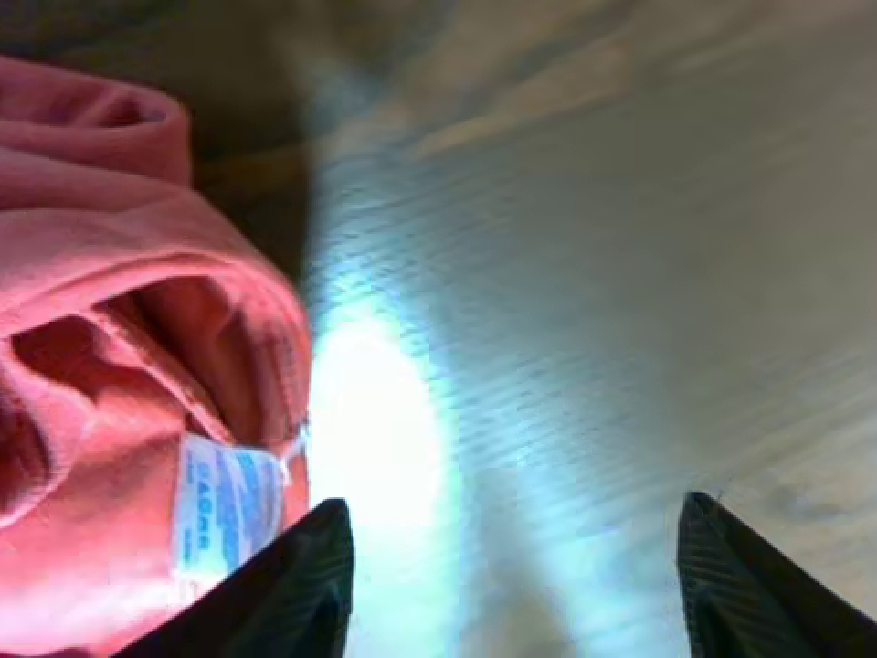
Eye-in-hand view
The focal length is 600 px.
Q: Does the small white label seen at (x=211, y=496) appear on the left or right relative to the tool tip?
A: For the small white label seen at (x=211, y=496), it's left.
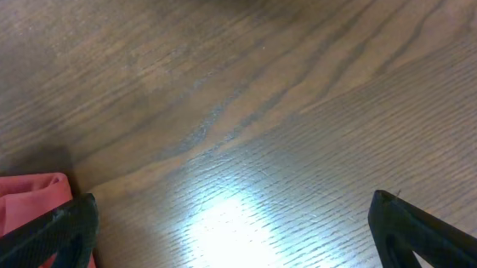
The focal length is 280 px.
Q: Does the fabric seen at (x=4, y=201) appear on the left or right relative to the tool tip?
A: For the fabric seen at (x=4, y=201), it's left.
